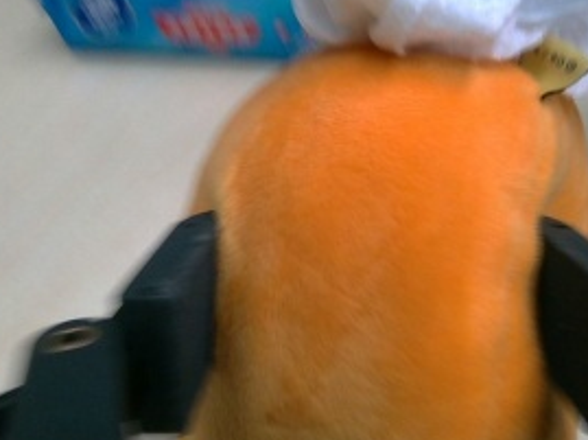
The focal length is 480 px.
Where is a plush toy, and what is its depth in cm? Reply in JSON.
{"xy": [394, 163], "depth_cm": 9.6}
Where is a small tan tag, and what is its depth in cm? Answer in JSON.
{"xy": [556, 62], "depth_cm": 11.7}
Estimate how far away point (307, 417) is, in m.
0.07
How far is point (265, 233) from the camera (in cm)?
8.3
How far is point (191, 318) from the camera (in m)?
0.07
